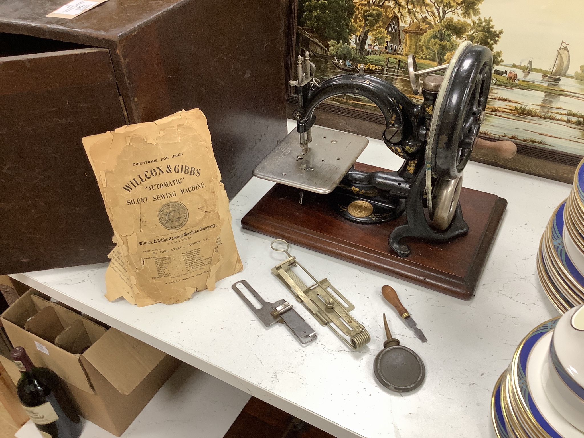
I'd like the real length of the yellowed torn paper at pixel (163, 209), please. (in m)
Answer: About 0.184 metres
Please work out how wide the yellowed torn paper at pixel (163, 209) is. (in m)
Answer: About 0.121 metres
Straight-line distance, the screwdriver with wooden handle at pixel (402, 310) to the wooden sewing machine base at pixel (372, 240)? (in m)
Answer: About 0.102 metres
